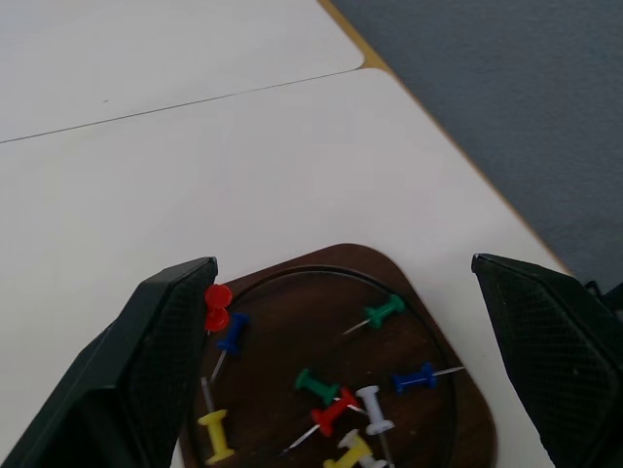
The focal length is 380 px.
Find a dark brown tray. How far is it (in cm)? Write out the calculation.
Position in the image: (428, 409)
Opposite edges: (228, 356), (456, 356)
Span in the image = 456 - 228 = 228 px
Real span ~ 11.9 cm
Distance = focal length * real span / span in the image = 380 * 11.9 / 228 = 19.8 cm
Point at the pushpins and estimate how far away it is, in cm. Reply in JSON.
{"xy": [331, 399], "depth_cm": 18.5}
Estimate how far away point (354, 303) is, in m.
0.22
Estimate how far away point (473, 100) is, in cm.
47.4
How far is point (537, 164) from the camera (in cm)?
45.0
